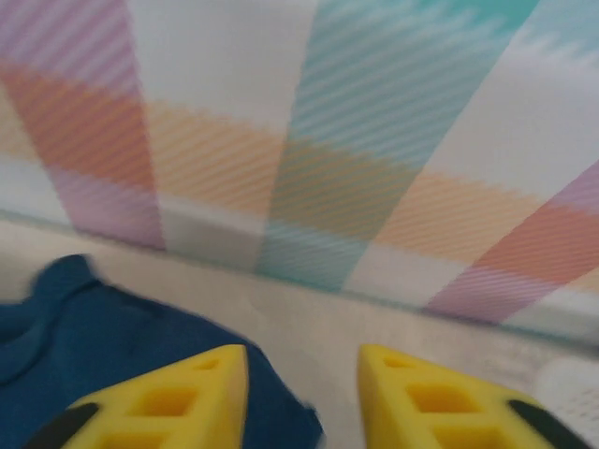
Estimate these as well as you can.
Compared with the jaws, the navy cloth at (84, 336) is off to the left.
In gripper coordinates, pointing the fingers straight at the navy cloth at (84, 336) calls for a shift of 0.15 m to the left and 0.11 m down.
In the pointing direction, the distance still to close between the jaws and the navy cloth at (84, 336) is 0.13 m.
